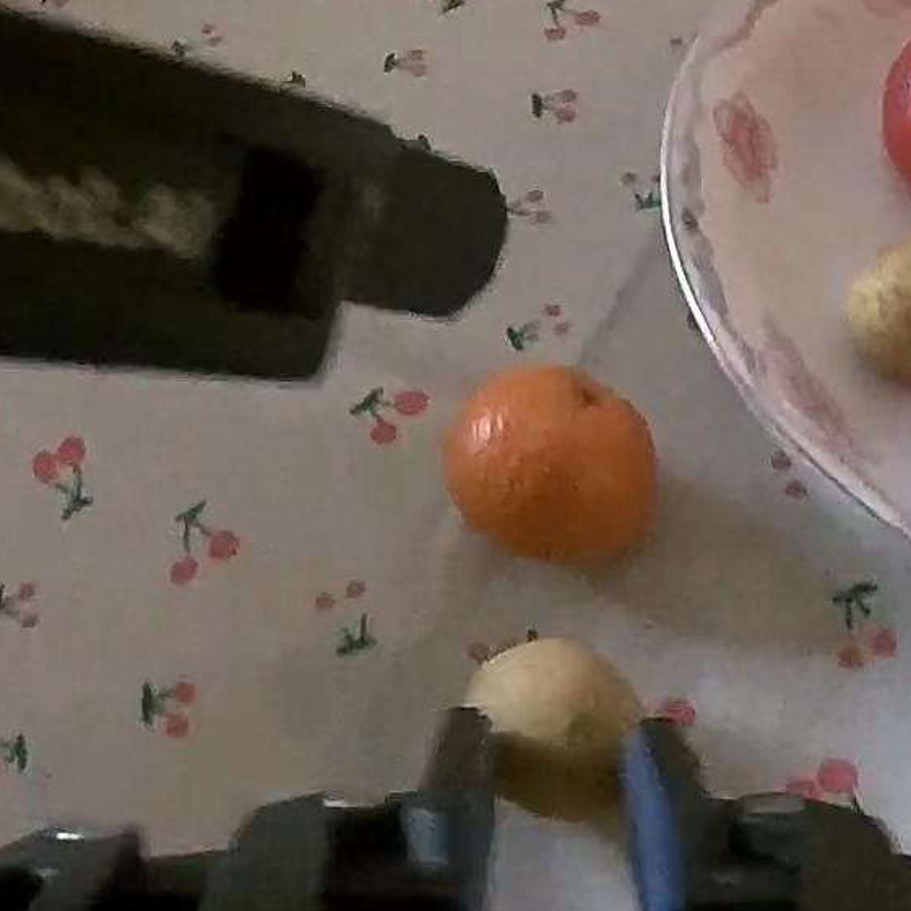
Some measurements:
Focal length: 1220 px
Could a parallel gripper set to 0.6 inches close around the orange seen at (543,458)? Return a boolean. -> false
